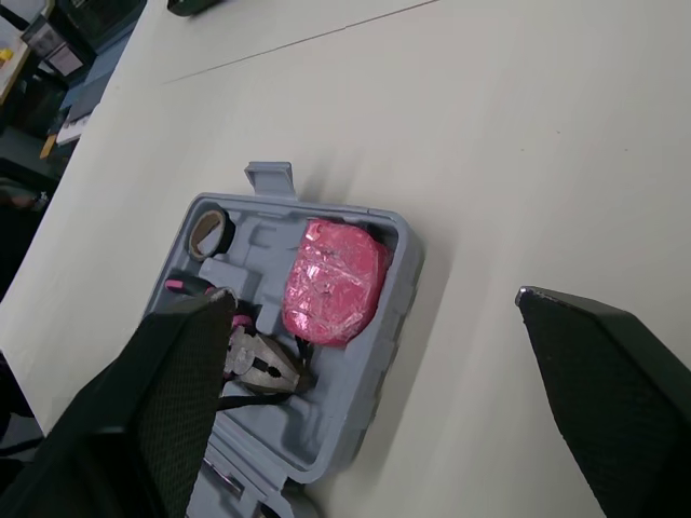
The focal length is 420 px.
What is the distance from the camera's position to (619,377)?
66 mm

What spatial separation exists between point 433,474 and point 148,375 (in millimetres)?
130

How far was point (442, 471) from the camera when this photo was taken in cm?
15.6

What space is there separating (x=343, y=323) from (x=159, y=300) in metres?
0.181

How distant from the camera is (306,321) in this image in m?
0.196

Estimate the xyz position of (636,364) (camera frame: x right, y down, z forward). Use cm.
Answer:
(4.4, 1.5, 6.3)

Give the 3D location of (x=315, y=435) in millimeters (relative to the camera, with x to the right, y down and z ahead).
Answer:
(-14, 77, 189)

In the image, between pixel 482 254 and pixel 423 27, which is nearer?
pixel 482 254

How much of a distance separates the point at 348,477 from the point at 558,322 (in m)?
0.132

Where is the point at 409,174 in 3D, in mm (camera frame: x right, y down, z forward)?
(32, -45, 216)

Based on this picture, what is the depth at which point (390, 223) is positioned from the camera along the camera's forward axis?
0.594 feet

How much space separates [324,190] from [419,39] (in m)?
0.106

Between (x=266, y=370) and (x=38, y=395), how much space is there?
0.406 metres

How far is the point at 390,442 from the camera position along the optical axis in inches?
6.88

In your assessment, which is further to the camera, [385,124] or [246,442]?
[385,124]

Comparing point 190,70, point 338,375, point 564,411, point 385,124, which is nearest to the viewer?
point 564,411

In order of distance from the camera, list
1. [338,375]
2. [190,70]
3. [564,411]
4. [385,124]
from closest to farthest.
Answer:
[564,411] < [338,375] < [385,124] < [190,70]

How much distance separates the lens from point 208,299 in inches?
3.50

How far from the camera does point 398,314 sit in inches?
7.06

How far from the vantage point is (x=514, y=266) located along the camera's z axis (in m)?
0.165

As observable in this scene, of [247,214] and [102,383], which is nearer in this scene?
[102,383]

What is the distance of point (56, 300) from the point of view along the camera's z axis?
52.7 centimetres
